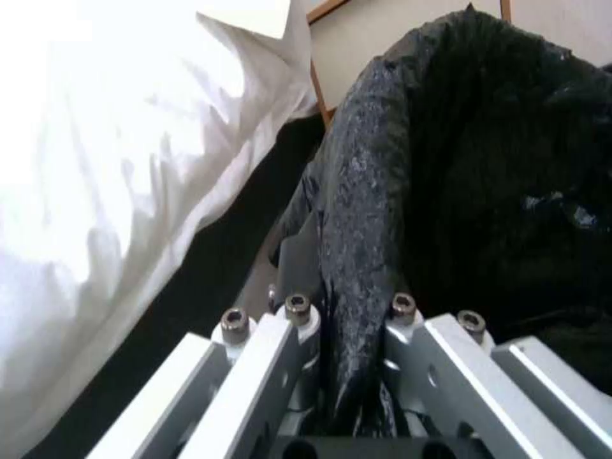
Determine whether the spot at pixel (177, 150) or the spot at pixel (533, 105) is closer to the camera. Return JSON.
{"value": "spot at pixel (533, 105)"}
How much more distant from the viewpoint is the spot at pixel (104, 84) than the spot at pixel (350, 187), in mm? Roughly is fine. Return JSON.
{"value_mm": 195}
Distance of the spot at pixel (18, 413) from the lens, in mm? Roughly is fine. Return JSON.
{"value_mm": 198}
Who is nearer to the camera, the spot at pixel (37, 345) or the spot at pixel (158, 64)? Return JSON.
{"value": "spot at pixel (37, 345)"}
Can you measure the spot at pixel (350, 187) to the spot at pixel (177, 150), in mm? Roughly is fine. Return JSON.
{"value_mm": 293}
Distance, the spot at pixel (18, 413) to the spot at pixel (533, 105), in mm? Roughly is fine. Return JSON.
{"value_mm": 338}
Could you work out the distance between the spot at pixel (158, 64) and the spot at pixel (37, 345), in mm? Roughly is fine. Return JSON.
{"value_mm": 257}
